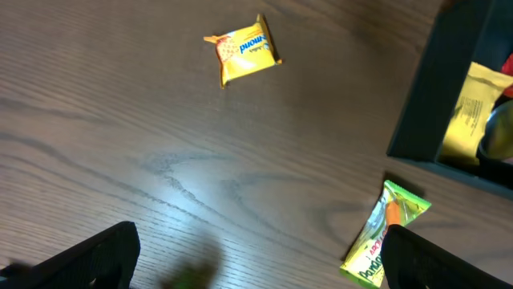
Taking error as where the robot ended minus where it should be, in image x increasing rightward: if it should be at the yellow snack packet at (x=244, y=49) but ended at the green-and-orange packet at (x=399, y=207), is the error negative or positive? positive
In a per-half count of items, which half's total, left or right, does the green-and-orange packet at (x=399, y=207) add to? right
